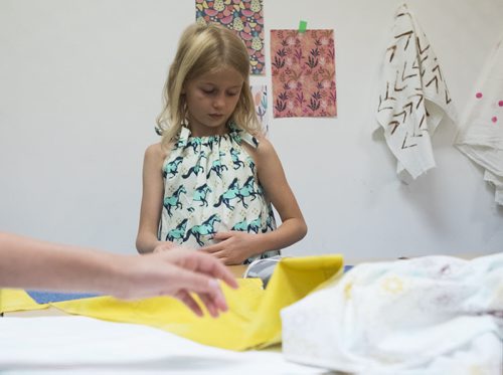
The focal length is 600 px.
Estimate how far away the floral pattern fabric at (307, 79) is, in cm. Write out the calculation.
Edge pixels: (306, 29), (306, 117)
Actual size ~ 29.1 cm
Size in the image = 117 - 29 = 88 px
Distance = focal length * actual size / size in the image = 600 * 29.1 / 88 = 198.4 cm
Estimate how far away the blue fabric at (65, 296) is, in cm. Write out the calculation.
Edge pixels: (26, 292), (96, 296)
Actual size ~ 11.2 cm
Size in the image = sqrt((96 - 26)**2 + (296 - 292)**2) = 70 px
Distance = focal length * actual size / size in the image = 600 * 11.2 / 70 = 96.0 cm
